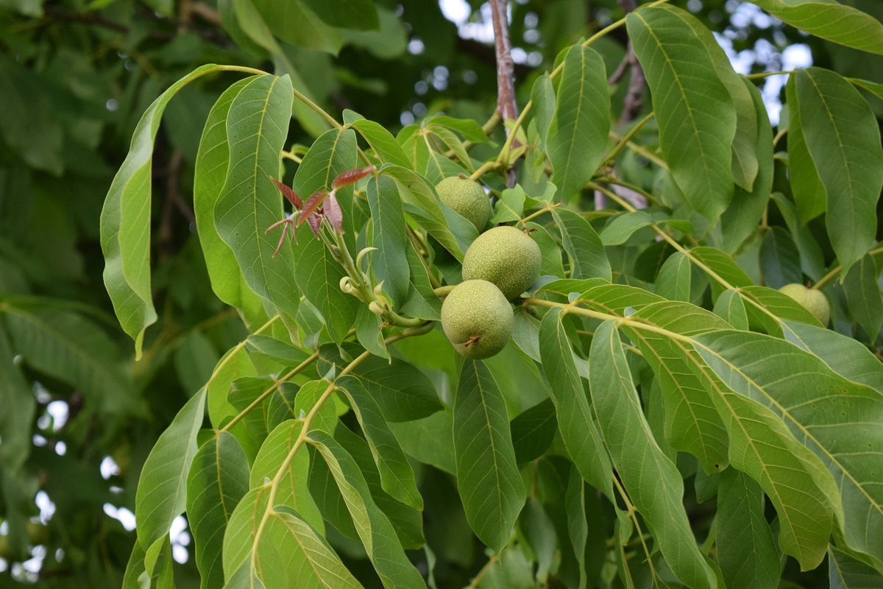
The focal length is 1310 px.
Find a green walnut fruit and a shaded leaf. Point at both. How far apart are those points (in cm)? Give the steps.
Green walnut fruit: pixel (477, 319), depth ≈ 68.6 cm
Shaded leaf: pixel (485, 457), depth ≈ 74.5 cm
Gap across the image ≈ 8.0 cm
Depth gap = 74.5 - 68.6 = 5.9 cm
Distance = √(gap across the image² + depth gap²) = √(8.0² + 5.9²) = 9.9 cm
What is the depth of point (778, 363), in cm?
65.0
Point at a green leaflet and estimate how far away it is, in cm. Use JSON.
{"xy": [135, 220], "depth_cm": 69.4}
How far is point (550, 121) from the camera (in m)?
0.837
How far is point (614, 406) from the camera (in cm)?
67.6
